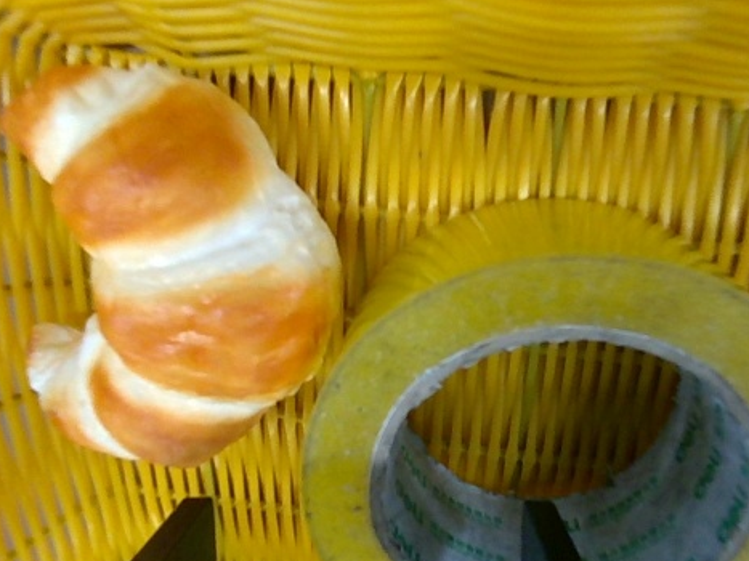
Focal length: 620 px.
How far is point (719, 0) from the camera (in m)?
0.11
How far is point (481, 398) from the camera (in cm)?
18.2
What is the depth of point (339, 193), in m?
0.16
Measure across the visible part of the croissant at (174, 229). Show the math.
True size: about 9.2 cm
Opposite edges: (161, 67), (195, 463)
Size in the image = sqrt((195 - 161)^2 + (463 - 67)^2) = 397 px
